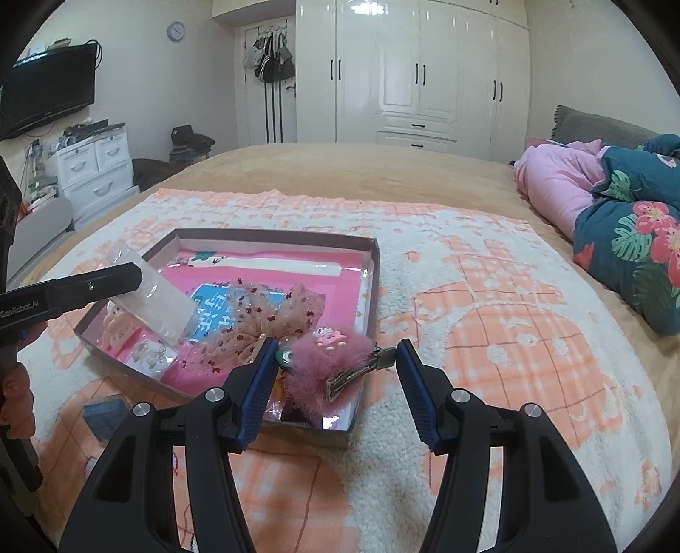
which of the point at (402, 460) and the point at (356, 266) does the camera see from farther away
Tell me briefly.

The point at (356, 266), I'd say.

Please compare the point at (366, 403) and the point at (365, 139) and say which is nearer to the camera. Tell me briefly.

The point at (366, 403), it seems.

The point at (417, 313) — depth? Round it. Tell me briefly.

Looks like 10 inches.

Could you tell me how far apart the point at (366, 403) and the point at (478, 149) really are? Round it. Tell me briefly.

My estimate is 108 inches.

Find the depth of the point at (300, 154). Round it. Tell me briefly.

It's 43 inches away.

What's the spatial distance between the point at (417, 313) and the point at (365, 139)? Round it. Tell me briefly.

Estimated: 97 inches.

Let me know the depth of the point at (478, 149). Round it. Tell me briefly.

Maybe 82 inches.

